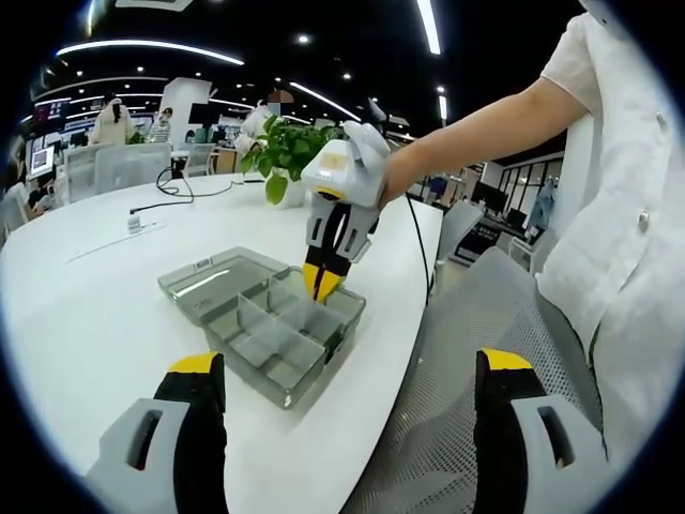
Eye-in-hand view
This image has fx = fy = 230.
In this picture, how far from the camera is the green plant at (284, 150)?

63.5 centimeters

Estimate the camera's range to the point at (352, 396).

19.8 centimeters

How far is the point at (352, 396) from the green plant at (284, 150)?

67.8 centimeters

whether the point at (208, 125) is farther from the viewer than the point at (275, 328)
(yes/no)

yes

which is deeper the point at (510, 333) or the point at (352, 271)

the point at (352, 271)

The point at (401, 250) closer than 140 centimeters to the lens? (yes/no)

yes

